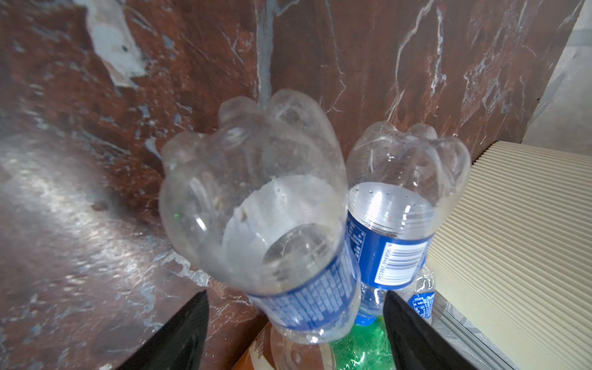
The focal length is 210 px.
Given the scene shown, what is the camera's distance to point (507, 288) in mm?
204

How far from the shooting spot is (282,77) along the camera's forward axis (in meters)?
0.099

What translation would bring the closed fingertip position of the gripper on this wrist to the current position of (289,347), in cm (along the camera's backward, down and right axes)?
(-4.2, 4.9, -0.3)

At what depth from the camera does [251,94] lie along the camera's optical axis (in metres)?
0.094

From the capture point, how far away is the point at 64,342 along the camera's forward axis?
3.80 inches

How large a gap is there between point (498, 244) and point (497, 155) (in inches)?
4.62

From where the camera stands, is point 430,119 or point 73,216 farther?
point 430,119

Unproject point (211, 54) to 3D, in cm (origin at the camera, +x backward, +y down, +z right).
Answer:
(-8.1, -4.7, -3.2)

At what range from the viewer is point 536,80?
0.271m

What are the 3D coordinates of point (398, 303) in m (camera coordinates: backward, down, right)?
(-0.082, 0.044, 0.041)

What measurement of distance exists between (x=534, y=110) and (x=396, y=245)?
1.454 ft

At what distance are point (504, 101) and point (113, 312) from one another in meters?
0.396

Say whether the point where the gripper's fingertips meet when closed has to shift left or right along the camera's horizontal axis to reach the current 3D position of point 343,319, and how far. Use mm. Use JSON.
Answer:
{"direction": "right", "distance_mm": 25}

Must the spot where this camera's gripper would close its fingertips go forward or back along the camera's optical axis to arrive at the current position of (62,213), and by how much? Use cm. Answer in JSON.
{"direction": "back", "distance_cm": 1.7}

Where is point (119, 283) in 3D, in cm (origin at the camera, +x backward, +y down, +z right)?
(-9.8, 4.4, -8.3)

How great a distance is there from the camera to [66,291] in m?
0.088

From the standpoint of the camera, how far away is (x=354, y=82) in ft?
0.399

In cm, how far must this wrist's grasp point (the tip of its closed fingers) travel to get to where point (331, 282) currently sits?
2.6

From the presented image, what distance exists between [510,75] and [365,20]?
23.1 centimetres

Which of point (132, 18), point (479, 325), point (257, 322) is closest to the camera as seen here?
point (132, 18)

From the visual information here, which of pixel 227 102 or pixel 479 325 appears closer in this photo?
pixel 227 102

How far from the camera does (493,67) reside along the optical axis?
0.652ft

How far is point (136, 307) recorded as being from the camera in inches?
4.25

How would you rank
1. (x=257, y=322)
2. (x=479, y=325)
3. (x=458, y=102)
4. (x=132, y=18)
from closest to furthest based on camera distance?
(x=132, y=18), (x=257, y=322), (x=458, y=102), (x=479, y=325)

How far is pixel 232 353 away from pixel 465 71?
0.294 meters

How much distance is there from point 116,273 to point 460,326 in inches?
39.32

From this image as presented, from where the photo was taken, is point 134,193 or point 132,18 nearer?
point 132,18
